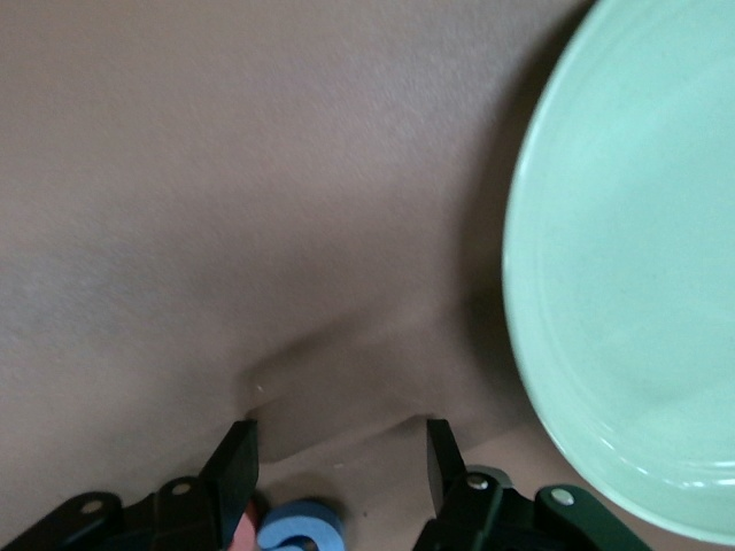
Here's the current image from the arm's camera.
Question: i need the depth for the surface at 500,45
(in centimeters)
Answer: 13.4 centimeters.

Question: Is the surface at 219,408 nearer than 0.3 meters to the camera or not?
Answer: Yes.

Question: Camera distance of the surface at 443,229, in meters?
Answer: 0.143 meters.

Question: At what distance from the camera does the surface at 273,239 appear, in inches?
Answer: 5.6 inches.

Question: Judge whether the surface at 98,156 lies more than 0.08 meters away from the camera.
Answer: Yes.

